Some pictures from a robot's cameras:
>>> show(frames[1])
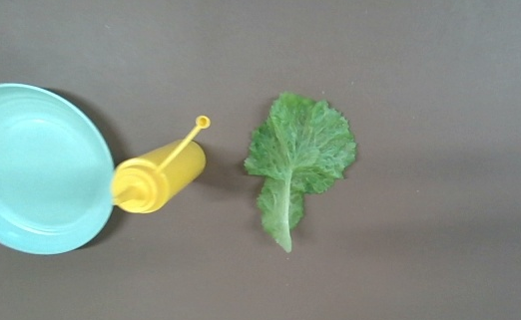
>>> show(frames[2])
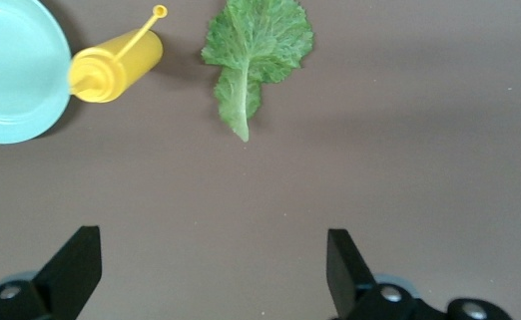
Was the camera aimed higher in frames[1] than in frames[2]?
yes
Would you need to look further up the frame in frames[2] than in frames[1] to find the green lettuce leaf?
yes
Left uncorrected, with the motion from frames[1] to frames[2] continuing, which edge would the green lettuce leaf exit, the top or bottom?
top
